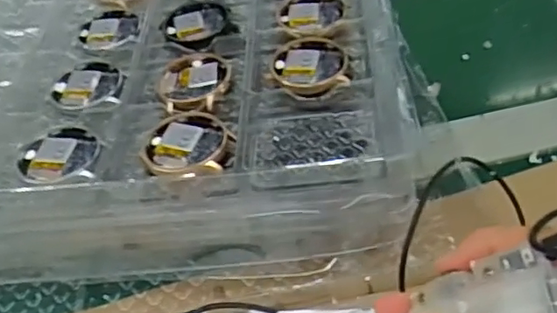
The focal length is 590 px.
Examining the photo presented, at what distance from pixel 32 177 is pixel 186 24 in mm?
146

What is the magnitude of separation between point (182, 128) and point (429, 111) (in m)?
0.157

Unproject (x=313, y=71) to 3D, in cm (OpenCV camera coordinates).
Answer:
(2.0, -4.9, 33.7)

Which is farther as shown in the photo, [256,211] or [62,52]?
[62,52]

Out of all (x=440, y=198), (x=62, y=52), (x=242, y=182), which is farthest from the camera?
(x=62, y=52)

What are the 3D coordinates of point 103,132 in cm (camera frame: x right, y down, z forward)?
(-9.5, -1.3, 32.3)

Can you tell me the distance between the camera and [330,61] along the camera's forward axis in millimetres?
341

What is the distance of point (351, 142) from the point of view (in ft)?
0.993

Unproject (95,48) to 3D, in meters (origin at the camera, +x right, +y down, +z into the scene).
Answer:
(-0.120, -0.070, 0.385)

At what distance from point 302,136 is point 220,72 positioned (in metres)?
0.071

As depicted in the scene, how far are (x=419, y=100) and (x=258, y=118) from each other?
118mm

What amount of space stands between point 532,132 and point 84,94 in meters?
0.280

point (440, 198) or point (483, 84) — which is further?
point (483, 84)

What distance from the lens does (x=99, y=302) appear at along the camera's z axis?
0.327 metres

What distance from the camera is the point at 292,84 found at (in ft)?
1.091

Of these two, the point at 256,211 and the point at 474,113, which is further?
the point at 474,113

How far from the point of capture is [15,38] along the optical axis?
40.6cm

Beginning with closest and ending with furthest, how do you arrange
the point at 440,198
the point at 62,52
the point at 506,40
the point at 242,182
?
the point at 242,182
the point at 440,198
the point at 62,52
the point at 506,40

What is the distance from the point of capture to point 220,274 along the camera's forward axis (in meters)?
0.329

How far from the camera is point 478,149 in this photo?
37.3 centimetres

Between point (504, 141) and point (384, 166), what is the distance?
0.134m

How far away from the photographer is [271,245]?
312 mm

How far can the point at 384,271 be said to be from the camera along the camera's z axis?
1.032 ft
